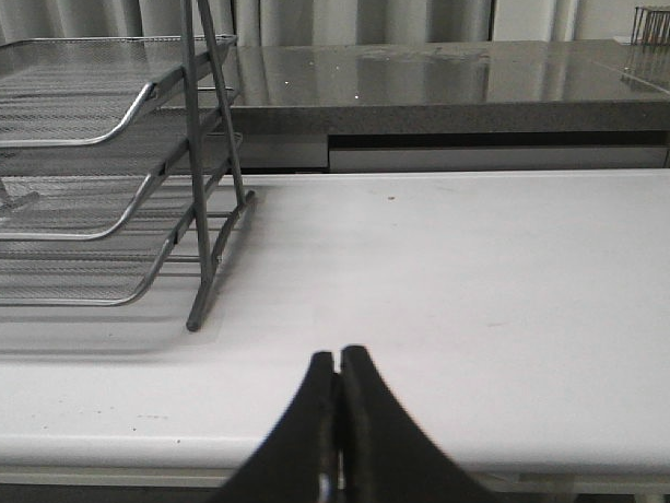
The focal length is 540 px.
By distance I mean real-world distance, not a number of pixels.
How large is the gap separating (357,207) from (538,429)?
35.7cm

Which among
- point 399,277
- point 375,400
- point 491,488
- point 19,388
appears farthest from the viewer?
point 399,277

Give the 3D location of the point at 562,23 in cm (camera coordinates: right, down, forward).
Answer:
(49.4, -49.5, 117.3)

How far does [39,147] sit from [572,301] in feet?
1.388

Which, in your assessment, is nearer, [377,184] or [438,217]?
[438,217]

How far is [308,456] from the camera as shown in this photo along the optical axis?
0.242 ft

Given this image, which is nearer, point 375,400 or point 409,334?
point 375,400

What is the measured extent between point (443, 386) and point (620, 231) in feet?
1.059

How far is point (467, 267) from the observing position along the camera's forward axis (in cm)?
51.3

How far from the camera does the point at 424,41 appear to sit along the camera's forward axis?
47.28 inches

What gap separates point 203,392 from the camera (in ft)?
1.227

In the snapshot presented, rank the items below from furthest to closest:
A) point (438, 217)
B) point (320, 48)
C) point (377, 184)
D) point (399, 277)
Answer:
point (320, 48) > point (377, 184) > point (438, 217) > point (399, 277)

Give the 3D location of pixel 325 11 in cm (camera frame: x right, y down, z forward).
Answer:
(-2.2, -54.5, 122.2)

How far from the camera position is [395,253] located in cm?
54.3

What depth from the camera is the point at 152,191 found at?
39.1 centimetres

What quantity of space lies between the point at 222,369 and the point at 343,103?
0.435 m

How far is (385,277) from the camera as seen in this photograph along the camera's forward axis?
50.1 centimetres

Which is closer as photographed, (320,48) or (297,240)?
(297,240)

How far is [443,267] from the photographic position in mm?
514

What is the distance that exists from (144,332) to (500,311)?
290 mm

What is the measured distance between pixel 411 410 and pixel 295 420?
28.7cm

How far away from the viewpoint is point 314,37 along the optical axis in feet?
4.176

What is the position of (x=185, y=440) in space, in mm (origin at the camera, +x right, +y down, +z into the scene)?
(-93, 117, 339)
